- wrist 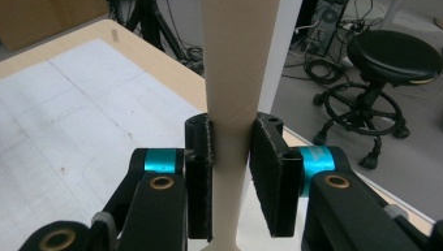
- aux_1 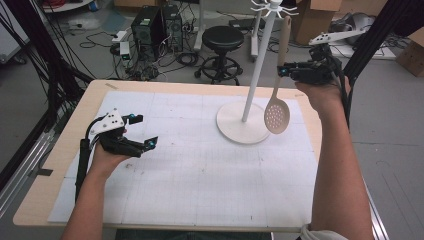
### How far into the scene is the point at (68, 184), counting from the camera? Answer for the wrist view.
About 16.3 inches.

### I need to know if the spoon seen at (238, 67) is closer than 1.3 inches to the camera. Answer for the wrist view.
No.

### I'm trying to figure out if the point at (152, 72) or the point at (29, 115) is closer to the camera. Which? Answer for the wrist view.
The point at (29, 115).

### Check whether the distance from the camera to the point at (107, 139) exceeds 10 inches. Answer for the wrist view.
Yes.

